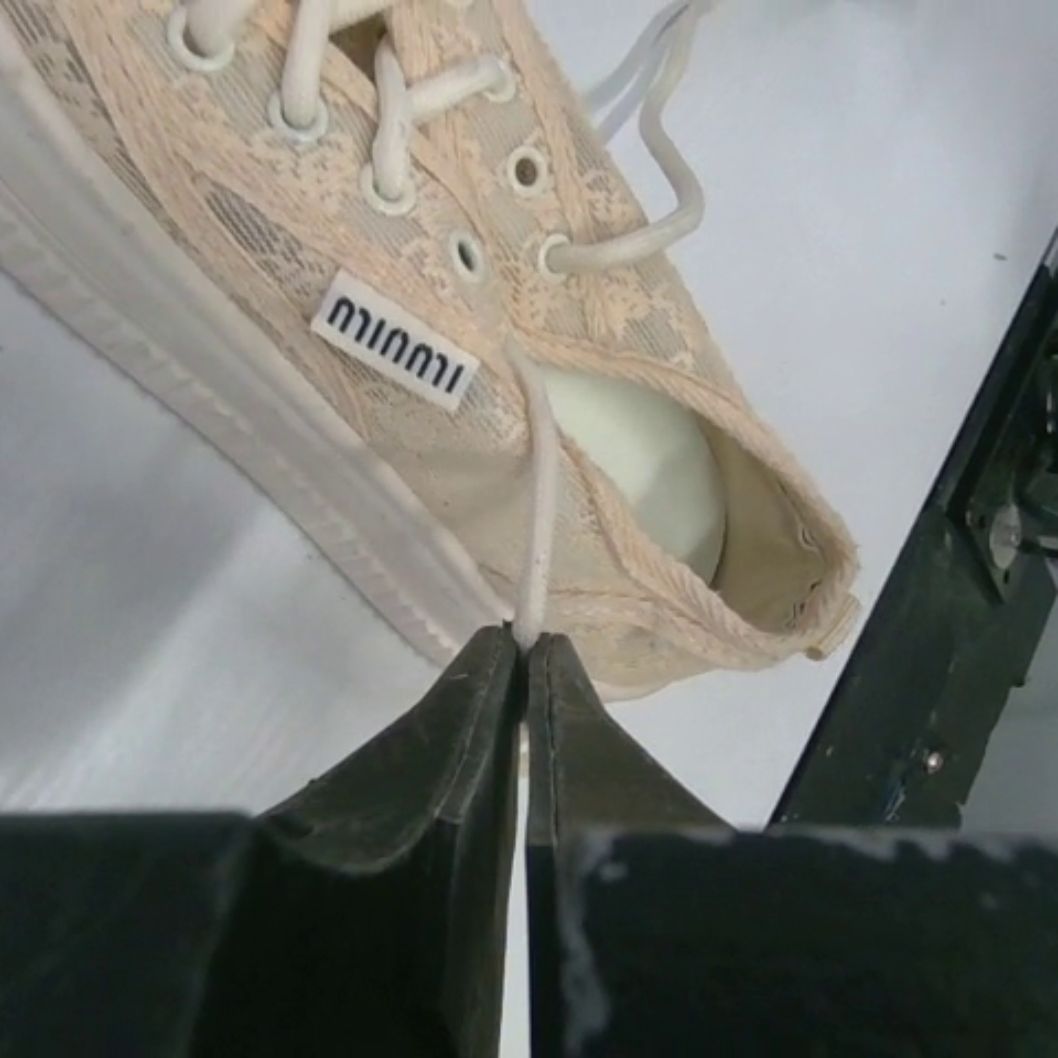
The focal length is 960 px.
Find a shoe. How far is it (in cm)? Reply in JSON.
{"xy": [292, 188], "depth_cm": 14.1}
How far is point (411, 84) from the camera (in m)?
0.151
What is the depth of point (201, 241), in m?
0.142
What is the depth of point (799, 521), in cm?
19.9
